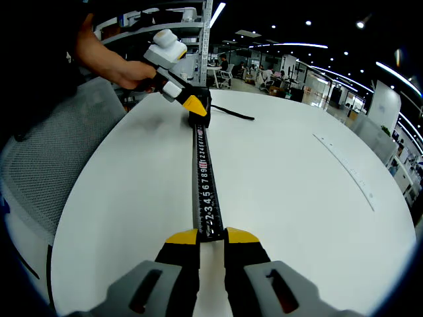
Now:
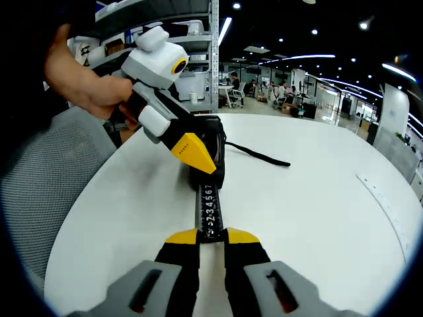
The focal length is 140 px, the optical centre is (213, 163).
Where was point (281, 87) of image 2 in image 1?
[269, 71]
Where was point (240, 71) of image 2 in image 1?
[229, 53]
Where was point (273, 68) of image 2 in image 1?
[263, 52]
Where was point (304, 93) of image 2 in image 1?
[292, 78]
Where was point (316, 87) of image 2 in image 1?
[307, 74]
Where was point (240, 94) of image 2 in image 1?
[228, 75]
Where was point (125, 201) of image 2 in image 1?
[144, 136]
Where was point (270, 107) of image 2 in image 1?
[257, 89]
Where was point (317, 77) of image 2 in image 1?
[308, 65]
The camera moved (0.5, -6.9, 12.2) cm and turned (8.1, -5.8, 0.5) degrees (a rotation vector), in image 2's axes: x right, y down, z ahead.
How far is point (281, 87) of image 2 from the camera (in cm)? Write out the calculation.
Same point in image 1: (269, 71)
Lens distortion: too large to triangulate
Depth by eye ≈ 416.5 cm
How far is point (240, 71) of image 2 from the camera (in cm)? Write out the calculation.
Same point in image 1: (229, 53)
Lens distortion: too large to triangulate
Depth by eye ≈ 505.2 cm
